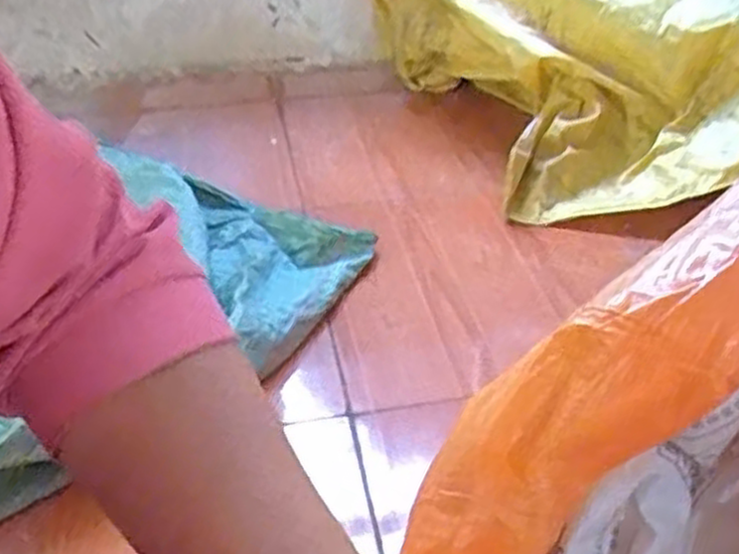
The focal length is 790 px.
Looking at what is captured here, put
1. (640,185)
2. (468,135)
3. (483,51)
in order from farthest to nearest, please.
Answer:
(468,135) > (483,51) > (640,185)

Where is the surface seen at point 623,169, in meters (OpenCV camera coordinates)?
(0.526, -0.223, 1.624)

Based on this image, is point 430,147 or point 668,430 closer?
point 668,430

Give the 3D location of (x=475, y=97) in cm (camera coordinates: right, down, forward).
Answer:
(25.0, -42.3, 186.2)

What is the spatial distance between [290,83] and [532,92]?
69.7 cm

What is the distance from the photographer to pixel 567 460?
0.548m

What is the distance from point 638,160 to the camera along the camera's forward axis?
1593mm

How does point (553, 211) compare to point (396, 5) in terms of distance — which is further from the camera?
point (396, 5)

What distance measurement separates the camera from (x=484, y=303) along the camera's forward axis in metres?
1.292

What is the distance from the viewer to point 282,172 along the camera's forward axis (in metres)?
1.750

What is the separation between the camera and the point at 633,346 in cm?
52.6

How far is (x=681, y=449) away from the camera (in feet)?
2.031

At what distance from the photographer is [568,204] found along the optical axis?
59.77 inches

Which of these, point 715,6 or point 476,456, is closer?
point 476,456

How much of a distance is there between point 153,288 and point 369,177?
138.1 centimetres

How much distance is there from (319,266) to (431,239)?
24.8 cm

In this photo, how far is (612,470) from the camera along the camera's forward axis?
0.586 meters

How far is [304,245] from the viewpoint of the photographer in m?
1.409

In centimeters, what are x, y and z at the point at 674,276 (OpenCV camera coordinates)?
(21.5, 0.0, 54.9)

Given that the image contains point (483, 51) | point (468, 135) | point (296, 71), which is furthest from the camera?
point (296, 71)

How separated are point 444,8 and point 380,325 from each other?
81.9 centimetres

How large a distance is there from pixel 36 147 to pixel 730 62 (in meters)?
1.559

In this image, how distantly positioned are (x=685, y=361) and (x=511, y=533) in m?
0.163
